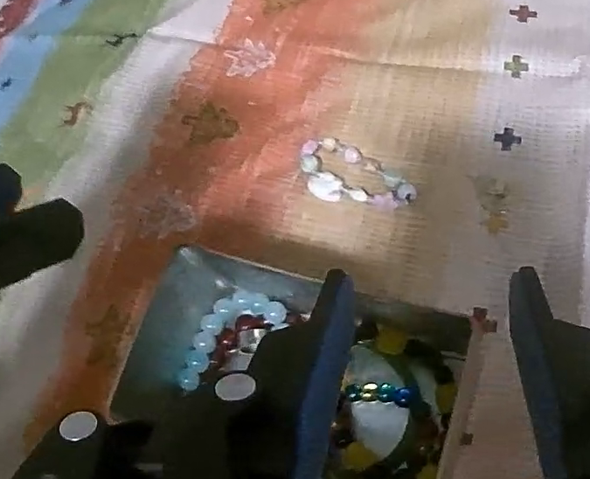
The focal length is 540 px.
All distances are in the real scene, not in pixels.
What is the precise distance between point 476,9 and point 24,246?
1.104 feet

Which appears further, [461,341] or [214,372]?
[214,372]

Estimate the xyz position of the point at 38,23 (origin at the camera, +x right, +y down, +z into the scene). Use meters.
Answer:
(-0.287, -0.208, 0.494)

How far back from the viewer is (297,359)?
0.10m

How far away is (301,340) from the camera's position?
0.334ft

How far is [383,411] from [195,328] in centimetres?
10.1

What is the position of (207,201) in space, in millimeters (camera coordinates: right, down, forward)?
(-54, -22, 326)

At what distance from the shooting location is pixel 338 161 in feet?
1.05

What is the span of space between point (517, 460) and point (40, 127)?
0.41m

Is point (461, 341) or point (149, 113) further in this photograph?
point (149, 113)

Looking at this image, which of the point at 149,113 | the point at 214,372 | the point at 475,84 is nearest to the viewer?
the point at 214,372

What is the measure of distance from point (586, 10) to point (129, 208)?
34.3 cm

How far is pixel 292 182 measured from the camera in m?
0.32

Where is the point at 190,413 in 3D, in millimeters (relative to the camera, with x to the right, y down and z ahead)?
(-18, 28, 85)

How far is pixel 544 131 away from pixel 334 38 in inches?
6.52

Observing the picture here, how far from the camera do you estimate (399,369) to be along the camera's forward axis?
0.25 metres

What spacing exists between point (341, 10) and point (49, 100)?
261 millimetres

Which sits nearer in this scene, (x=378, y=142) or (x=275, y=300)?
(x=275, y=300)

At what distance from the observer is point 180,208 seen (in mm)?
327

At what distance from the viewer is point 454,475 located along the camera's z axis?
0.23 m

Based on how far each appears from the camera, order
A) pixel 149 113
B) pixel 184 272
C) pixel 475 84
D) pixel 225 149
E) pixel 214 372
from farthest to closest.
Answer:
1. pixel 149 113
2. pixel 225 149
3. pixel 475 84
4. pixel 214 372
5. pixel 184 272

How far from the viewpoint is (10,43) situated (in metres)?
0.49

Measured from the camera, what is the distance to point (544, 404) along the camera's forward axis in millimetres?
80
